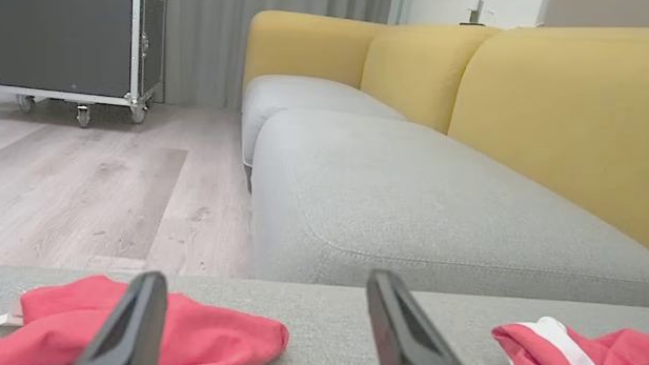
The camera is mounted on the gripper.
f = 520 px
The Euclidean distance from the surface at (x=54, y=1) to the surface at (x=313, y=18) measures 1.3 metres.
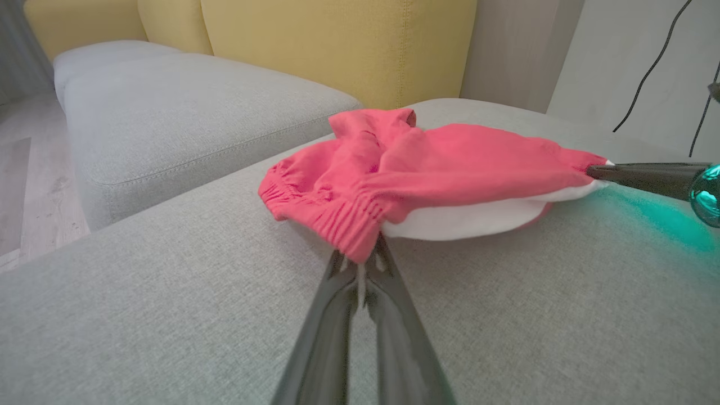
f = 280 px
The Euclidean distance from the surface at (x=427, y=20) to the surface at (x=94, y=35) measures 2.4 metres.
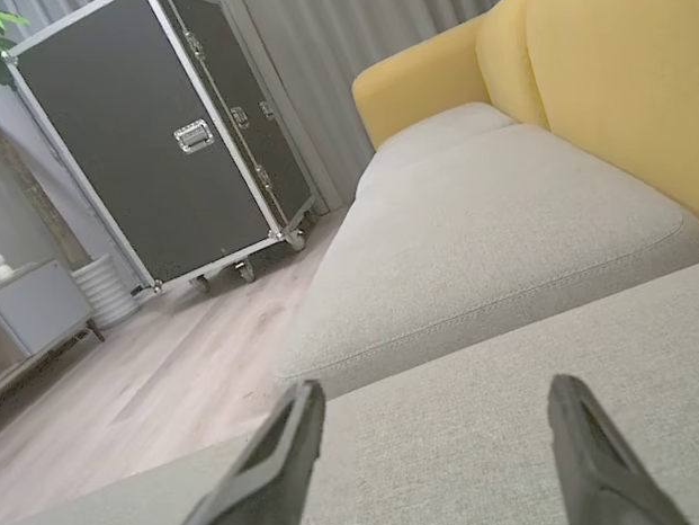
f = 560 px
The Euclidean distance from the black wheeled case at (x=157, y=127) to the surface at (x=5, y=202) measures 1.3 metres.
